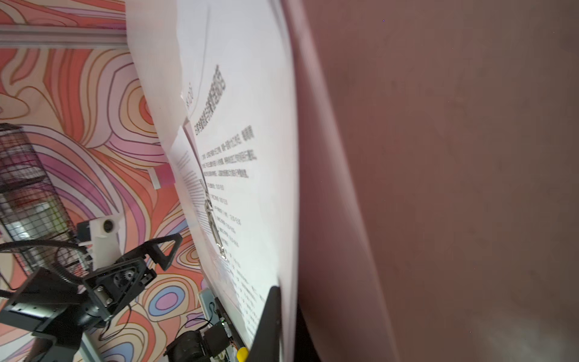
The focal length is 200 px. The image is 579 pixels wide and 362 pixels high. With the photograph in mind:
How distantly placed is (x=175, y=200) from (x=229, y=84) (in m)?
0.750

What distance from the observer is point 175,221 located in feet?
2.439

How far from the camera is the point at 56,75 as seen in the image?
537 mm

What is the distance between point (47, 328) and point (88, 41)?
64.1 centimetres

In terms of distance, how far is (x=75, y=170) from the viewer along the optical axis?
58.0 centimetres

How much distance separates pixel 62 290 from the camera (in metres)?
0.330

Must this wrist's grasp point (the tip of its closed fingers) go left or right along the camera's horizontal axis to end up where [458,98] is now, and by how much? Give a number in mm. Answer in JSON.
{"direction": "right", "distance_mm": 44}

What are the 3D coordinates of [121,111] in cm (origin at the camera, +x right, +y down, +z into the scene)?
(-48.5, -19.8, 62.3)

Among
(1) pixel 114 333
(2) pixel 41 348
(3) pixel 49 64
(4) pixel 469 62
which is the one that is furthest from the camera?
(1) pixel 114 333

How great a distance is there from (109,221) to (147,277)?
12.0cm

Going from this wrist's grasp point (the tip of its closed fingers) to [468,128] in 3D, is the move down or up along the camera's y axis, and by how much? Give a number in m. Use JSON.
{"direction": "up", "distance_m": 0.062}

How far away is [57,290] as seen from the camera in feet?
1.066

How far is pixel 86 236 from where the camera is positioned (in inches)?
13.49

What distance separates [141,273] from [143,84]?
1.616 ft

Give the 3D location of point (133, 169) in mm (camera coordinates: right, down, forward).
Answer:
(-470, -32, 656)

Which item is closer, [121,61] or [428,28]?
[428,28]

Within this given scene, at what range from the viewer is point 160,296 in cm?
73.9

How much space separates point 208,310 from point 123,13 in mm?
810

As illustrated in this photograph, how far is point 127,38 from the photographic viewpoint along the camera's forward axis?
1.780 feet

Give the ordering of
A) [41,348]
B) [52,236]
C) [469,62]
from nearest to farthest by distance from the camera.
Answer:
[469,62]
[41,348]
[52,236]

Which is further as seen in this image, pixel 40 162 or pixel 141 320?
pixel 141 320

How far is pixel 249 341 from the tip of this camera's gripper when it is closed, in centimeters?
37.4

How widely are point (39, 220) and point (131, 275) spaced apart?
0.333 metres

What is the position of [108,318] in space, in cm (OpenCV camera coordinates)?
(-25.6, 19.4, 30.3)

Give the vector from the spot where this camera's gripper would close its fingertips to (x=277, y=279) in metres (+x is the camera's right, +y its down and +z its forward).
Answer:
(0.000, -0.002, 0.011)

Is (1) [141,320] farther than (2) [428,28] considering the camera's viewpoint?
Yes

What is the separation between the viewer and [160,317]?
747 mm
